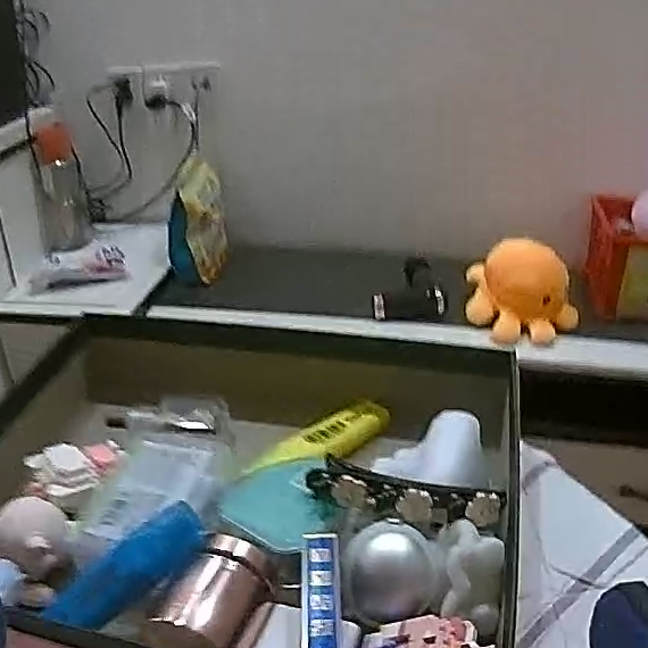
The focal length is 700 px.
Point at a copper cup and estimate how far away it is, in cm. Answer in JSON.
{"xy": [202, 613], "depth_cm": 26.3}
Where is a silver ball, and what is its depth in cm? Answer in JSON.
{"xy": [385, 566], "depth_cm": 28.3}
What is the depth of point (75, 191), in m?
1.361
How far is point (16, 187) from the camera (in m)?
1.254
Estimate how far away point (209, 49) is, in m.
1.237
